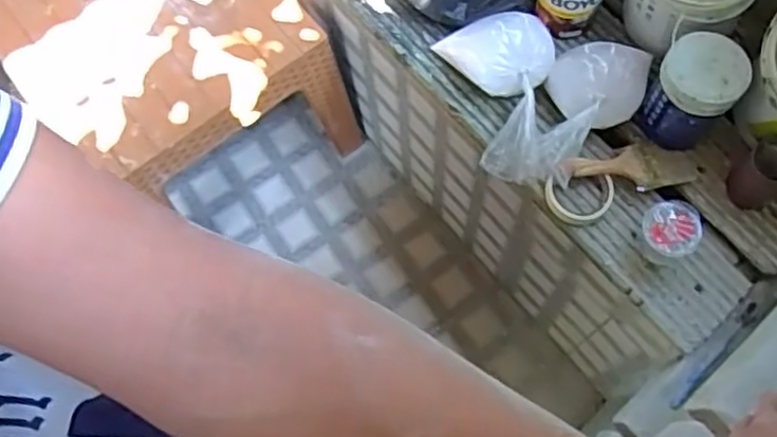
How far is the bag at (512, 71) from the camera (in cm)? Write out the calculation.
Edge pixels: (487, 16), (556, 175)
True size ≈ 25.4 cm
Size in the image = √((556 - 487)² + (175 - 16)²) = 173 px
Focal length ≈ 710 px
Distance from the camera = focal length · true size / size in the image = 710 · 25.4 / 173 = 104.2 cm
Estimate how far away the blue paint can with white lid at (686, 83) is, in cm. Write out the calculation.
Edge pixels: (736, 42), (645, 135)
True size ≈ 18.5 cm
Size in the image = √((736 - 645)² + (135 - 42)²) = 130 px
Distance from the camera = focal length · true size / size in the image = 710 · 18.5 / 130 = 101.0 cm
